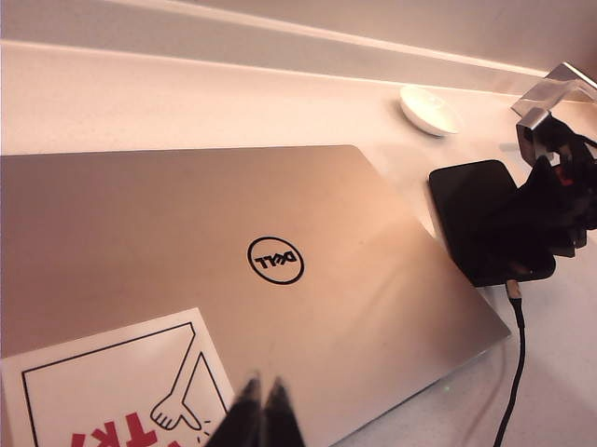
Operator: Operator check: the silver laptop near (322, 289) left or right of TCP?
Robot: I'd say right.
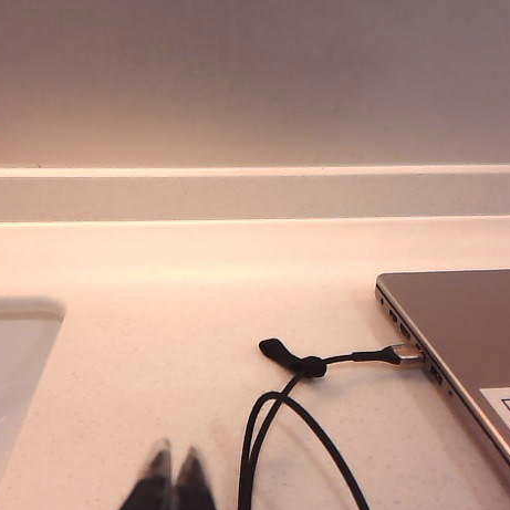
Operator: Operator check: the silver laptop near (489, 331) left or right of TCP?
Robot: I'd say right.
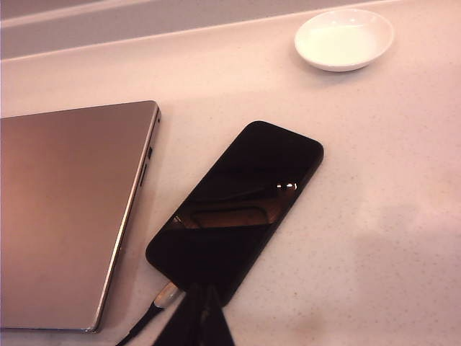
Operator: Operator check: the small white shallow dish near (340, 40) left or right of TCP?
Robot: I'd say right.
